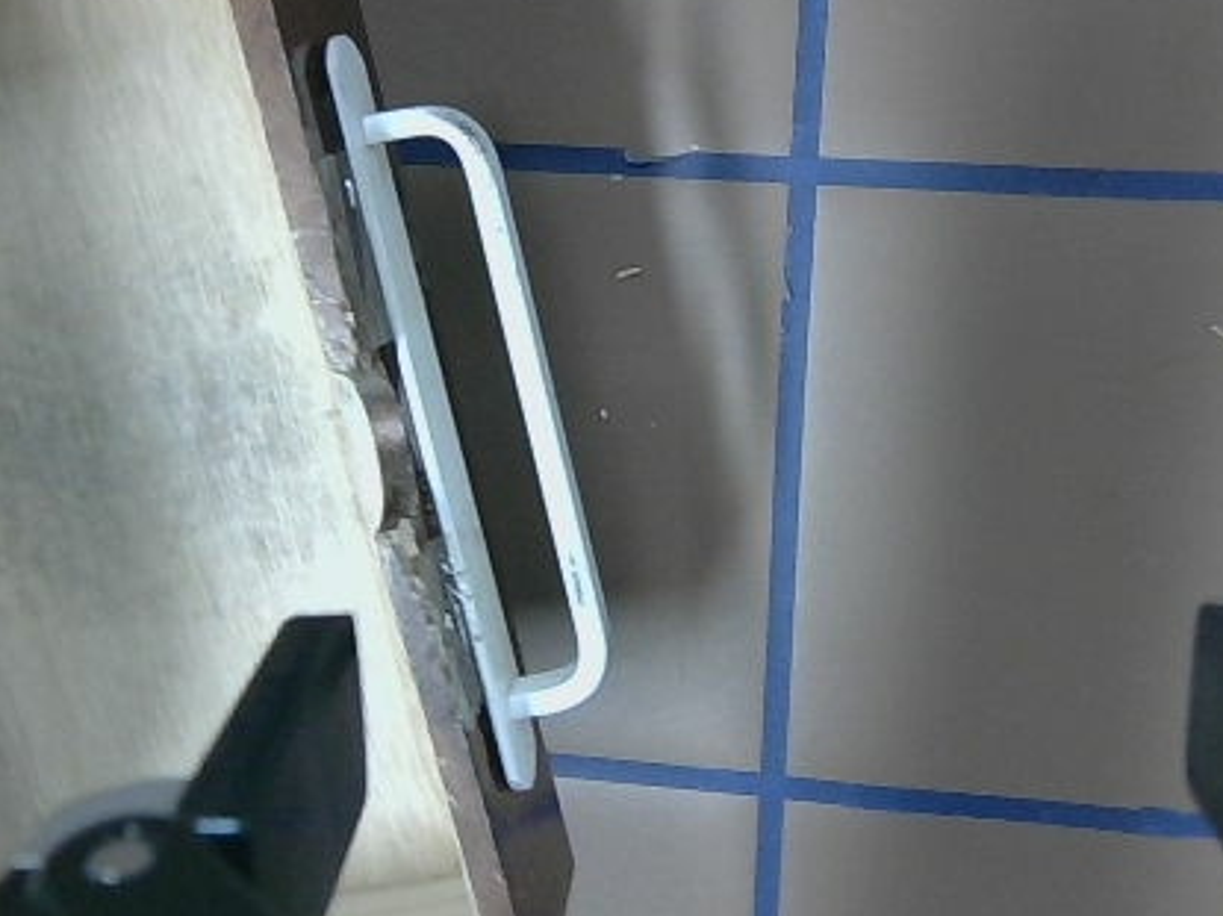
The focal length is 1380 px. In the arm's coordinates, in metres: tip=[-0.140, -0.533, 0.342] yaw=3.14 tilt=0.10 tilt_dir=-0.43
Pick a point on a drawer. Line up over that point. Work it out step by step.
Drawer: pixel (57, 425)
Going straight down, the gripper lands at: (816, 260)
Gap right in the image: about -0.217 m
Gap up in the image: about -0.031 m
Image right, in the arm's axes = (cos(yaw), sin(yaw)) = (cos(3.14), sin(3.14)) = (-1.000, 0.002)
Image up, in the arm's axes = (-sin(yaw), cos(yaw)) = (-0.002, -1.000)
Move = gap right * image right + gap up * image up = -0.217 * (-1.000, 0.002) + (-0.031) * (-0.002, -1.000) = (0.217, 0.031) m
New position = tip + move = (-0.140, -0.533) + (0.217, 0.031) = (0.077, -0.502) m
Length of the move = sqrt(0.217^2 + 0.031^2) = 0.219 m
Already lined up (within 0.02 m)? 0.219 >= 0.02, so no
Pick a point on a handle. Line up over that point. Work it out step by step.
Handle: pixel (543, 693)
Going straight down, the gripper lands at: (816, 260)
Gap right in the image: about -0.070 m
Gap up in the image: about -0.096 m
Image right, in the arm's axes = (cos(yaw), sin(yaw)) = (cos(3.14), sin(3.14)) = (-1.000, 0.002)
Image up, in the arm's axes = (-sin(yaw), cos(yaw)) = (-0.002, -1.000)
Move = gap right * image right + gap up * image up = -0.070 * (-1.000, 0.002) + (-0.096) * (-0.002, -1.000) = (0.070, 0.096) m
New position = tip + move = (-0.140, -0.533) + (0.070, 0.096) = (-0.070, -0.437) m
Length of the move = sqrt(0.070^2 + 0.096^2) = 0.119 m
Already lined up (within 0.02 m)? 0.119 >= 0.02, so no
